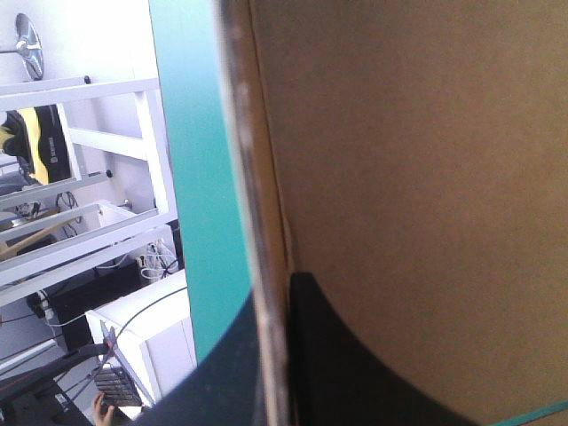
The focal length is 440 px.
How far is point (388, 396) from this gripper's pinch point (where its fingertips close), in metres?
0.057

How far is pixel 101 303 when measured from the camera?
7.159 ft

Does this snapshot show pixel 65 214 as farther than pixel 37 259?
Yes

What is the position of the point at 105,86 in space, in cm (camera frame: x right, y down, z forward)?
(-69.9, -41.8, 176.2)

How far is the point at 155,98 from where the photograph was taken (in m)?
1.952

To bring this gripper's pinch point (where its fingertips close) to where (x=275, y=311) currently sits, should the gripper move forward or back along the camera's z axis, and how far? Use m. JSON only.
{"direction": "back", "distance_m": 0.024}

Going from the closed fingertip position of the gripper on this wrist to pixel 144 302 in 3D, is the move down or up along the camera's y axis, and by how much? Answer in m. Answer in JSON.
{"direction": "down", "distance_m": 0.421}

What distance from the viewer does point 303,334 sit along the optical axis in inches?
3.40

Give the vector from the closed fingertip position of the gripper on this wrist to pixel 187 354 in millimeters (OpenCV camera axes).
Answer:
(-339, 563, 1482)

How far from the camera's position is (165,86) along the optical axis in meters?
0.467

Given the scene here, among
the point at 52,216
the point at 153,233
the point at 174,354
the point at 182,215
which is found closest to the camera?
the point at 182,215

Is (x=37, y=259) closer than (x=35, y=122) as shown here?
Yes

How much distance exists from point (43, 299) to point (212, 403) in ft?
7.421

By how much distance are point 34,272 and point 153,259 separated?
2.284 ft

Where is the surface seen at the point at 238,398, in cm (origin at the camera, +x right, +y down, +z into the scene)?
(-0.6, 3.0, 6.5)

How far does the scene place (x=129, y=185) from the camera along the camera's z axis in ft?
8.848

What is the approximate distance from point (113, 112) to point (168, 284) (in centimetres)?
109.2

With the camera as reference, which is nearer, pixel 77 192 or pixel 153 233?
pixel 153 233

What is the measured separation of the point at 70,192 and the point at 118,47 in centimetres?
130.4

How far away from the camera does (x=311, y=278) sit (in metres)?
0.112

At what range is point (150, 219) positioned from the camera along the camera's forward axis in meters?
1.982

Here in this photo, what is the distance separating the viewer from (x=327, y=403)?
0.062 m

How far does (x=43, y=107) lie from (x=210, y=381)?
326.2cm

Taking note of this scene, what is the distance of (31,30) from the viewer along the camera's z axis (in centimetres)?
301.2

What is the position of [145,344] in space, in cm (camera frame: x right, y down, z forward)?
(-45.4, 51.9, 149.1)

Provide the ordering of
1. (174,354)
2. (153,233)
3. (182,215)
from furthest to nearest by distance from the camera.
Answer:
(153,233) → (174,354) → (182,215)

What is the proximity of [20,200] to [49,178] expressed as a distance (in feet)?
1.436
